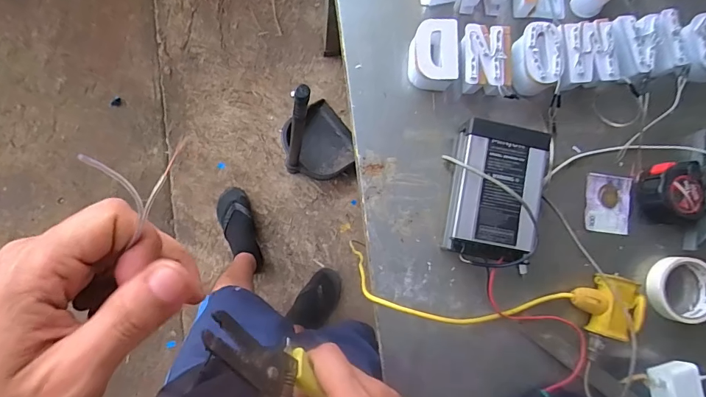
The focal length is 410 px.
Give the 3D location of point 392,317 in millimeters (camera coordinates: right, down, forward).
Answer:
(53, 162, 557)

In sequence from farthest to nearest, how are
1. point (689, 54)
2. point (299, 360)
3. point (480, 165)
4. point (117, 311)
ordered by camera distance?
point (689, 54) > point (480, 165) > point (299, 360) > point (117, 311)

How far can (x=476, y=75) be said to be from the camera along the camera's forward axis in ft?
1.807

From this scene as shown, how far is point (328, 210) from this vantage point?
52.41 inches

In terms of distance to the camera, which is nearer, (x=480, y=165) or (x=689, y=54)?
(x=480, y=165)

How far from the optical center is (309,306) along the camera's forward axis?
125.3 cm

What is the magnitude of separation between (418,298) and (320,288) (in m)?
0.725

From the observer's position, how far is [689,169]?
59.3cm

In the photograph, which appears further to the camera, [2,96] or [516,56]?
[2,96]

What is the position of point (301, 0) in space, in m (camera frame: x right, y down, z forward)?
(-0.178, -0.684, 1.423)

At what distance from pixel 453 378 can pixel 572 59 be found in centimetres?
47.1

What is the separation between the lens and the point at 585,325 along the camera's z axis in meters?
0.575

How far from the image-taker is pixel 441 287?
0.565 metres

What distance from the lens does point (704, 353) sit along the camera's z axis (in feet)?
2.074

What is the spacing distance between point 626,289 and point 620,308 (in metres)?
0.028

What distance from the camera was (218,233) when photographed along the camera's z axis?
1.274 m

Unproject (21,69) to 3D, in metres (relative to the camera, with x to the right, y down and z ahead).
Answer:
(-1.073, -0.417, 1.329)

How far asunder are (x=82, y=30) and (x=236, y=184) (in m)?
0.708

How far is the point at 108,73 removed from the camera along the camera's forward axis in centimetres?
132.7

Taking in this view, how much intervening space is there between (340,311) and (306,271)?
0.163m

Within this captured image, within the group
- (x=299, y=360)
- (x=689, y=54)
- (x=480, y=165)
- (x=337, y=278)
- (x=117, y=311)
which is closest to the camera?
(x=117, y=311)

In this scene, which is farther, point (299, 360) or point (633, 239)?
point (633, 239)

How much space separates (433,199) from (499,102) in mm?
188
